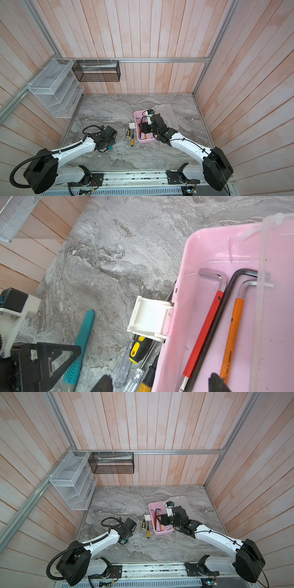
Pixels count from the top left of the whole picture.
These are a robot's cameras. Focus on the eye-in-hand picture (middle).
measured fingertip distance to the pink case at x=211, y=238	204 mm
